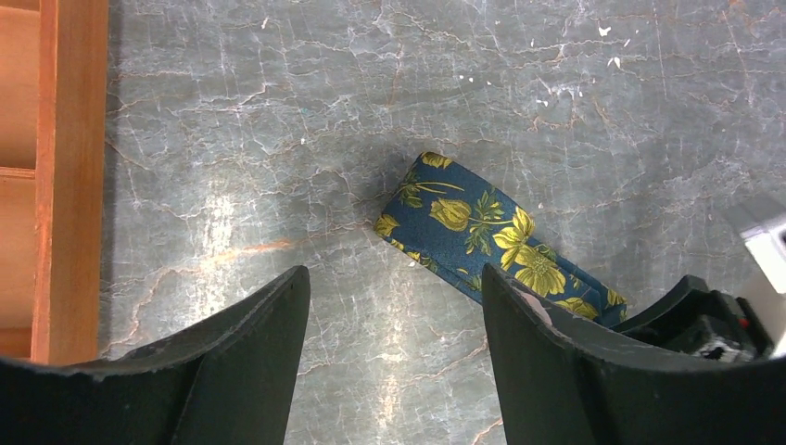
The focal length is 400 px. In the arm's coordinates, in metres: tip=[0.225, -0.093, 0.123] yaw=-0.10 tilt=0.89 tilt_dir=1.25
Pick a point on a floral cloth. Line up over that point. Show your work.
Floral cloth: pixel (451, 222)
Spot straight below the gripper: (349, 248)
Error right in the image ≈ 0.045 m
Error up in the image ≈ 0.018 m
Image right, in the arm's axes = (cos(yaw), sin(yaw)) = (cos(-0.10), sin(-0.10)) = (0.995, -0.100)
Image up, in the arm's axes = (-sin(yaw), cos(yaw)) = (0.100, 0.995)
Move = error right × image right + error up × image up = 0.045 × (0.995, -0.100) + 0.018 × (0.100, 0.995) = (0.047, 0.013) m
Target = tip + move = (0.225, -0.093) + (0.047, 0.013) = (0.272, -0.080) m
Length of the move = √(0.047² + 0.013²) = 0.049 m
Lined up already (within 0.02 m)? 0.049 ≥ 0.02, so no
